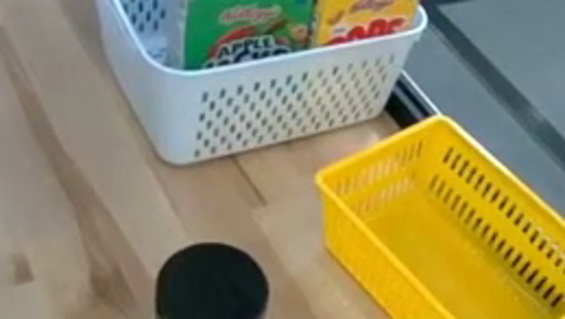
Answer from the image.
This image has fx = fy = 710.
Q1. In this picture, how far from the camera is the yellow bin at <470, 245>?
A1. Depth: 449 millimetres.

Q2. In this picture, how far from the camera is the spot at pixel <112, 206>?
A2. Depth: 439 millimetres.

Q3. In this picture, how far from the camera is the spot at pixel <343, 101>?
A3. Depth: 482 millimetres.

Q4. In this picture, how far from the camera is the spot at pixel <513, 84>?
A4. Depth: 1971 millimetres.

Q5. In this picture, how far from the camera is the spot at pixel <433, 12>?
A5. Depth: 2154 millimetres.

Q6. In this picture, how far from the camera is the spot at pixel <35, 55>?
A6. Depth: 524 millimetres.

